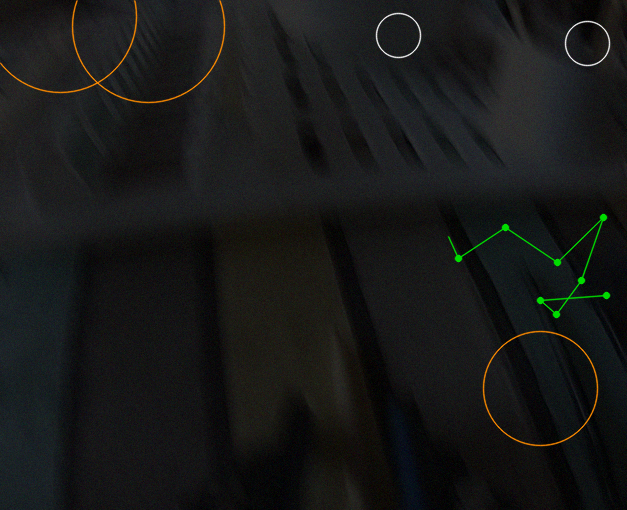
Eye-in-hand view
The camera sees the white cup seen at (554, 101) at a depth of 180 mm.
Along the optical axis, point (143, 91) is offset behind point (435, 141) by 41 mm.
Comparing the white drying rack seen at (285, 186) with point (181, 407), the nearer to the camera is point (181, 407).
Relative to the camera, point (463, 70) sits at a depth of 282 mm.
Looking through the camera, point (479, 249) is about 173 mm away.
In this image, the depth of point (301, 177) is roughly 185 mm.
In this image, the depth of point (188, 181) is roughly 179 mm.
